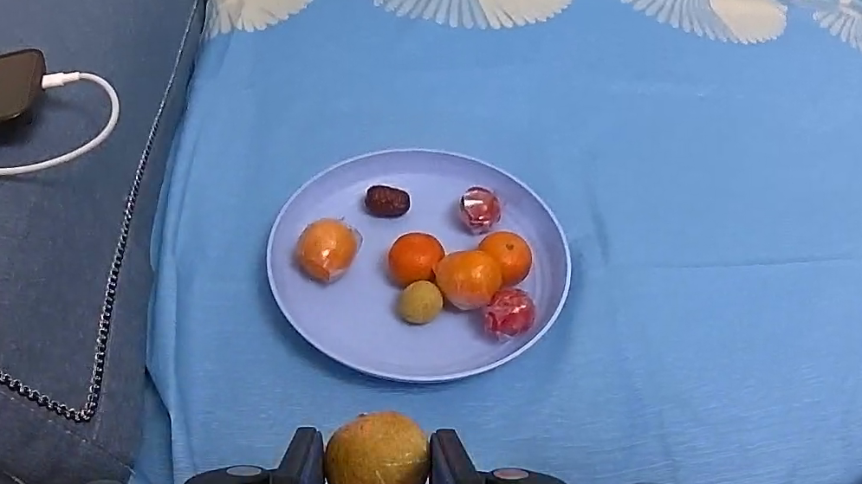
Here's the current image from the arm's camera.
(1) Between the pale blue plate and the small round brownish-yellow fruit at 377,457, which is nearer the lens?
Solution: the small round brownish-yellow fruit
(2) i need the depth for the orange fruit at 468,277
(in mm)
Solution: around 390 millimetres
(3) The orange fruit at 468,277 width (mm)?
Solution: around 39 millimetres
(4) Before I do anything, I need to know how wide the pale blue plate is. (in mm)
Solution: around 200 millimetres
(5) Checking: how far is the orange fruit at 468,277 from the small round brownish-yellow fruit at 377,457 (mm)?
Solution: around 268 millimetres
